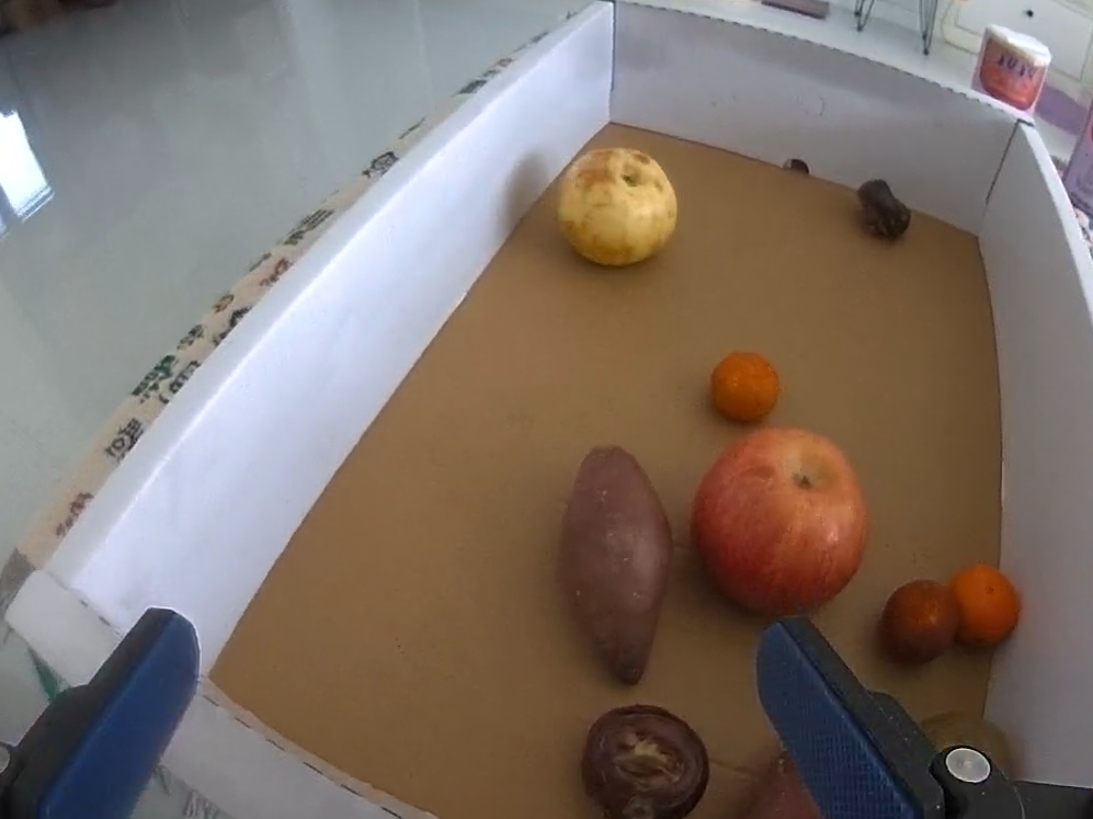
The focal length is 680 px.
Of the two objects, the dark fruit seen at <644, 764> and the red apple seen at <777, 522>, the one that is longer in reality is the red apple.
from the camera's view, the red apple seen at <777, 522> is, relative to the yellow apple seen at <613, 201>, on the right.
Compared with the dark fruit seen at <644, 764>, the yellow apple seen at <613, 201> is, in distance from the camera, farther.
